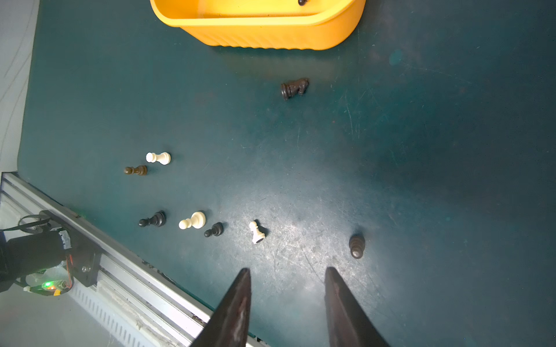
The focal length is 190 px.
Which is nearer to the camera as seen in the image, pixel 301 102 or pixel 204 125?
pixel 301 102

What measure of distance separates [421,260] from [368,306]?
7.0 cm

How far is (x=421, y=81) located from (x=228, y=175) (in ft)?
0.789

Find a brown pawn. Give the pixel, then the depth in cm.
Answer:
[357, 245], 19.4 cm

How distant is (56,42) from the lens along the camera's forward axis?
0.422m

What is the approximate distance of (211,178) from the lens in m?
0.278

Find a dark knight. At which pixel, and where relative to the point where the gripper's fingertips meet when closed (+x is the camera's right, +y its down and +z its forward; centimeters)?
(294, 88), offset (1.6, -14.1, 13.3)

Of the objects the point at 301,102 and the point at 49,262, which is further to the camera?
the point at 49,262

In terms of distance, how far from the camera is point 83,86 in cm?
38.6

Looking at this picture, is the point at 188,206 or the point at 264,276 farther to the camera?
the point at 188,206

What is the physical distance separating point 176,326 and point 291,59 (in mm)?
393

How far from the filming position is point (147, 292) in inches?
12.27

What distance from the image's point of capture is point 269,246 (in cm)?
24.6

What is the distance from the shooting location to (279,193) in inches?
9.54

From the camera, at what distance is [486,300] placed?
0.174 m

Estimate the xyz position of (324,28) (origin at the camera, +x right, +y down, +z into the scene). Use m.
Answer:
(0.039, -0.119, 0.175)

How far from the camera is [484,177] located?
0.576ft

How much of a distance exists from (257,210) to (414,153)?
0.604 ft

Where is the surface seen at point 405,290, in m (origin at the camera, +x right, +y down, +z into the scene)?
(0.124, 0.112, 0.195)
